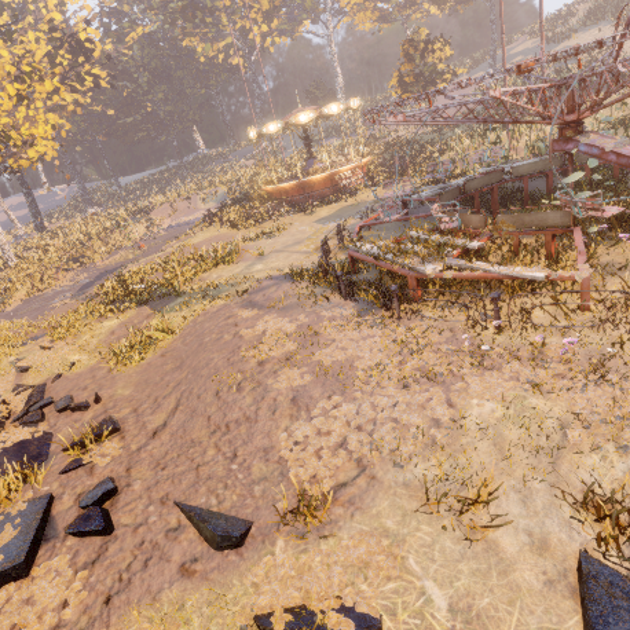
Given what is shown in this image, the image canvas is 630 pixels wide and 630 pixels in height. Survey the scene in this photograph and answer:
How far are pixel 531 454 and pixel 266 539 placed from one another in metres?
3.34

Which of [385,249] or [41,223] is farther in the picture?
[41,223]

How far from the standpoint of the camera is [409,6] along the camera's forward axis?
5588 cm

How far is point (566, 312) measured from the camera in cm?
789

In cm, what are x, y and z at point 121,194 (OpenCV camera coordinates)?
(-3338, -2056, 7320)

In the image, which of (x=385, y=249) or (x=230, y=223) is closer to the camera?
(x=385, y=249)

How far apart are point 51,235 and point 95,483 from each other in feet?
143

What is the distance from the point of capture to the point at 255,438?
716 cm

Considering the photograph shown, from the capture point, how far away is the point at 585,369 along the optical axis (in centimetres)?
647

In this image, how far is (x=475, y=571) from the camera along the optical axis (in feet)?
14.7

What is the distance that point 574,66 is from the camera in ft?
129

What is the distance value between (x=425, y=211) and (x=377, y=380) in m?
12.9

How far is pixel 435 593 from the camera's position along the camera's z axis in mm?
4334

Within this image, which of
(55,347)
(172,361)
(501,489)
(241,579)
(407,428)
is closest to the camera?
(241,579)

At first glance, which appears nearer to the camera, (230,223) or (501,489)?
(501,489)

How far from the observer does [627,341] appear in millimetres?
6928

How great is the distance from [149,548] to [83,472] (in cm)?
267

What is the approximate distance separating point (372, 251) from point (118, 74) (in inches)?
2630

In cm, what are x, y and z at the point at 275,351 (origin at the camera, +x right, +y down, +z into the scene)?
(-86, 78, 918)

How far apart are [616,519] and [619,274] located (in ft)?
19.9

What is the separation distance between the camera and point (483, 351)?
24.7ft

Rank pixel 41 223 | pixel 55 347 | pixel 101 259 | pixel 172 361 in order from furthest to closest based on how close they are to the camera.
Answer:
pixel 41 223 → pixel 101 259 → pixel 55 347 → pixel 172 361

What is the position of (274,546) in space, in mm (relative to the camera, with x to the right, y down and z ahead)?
(-504, 2785, 5156)
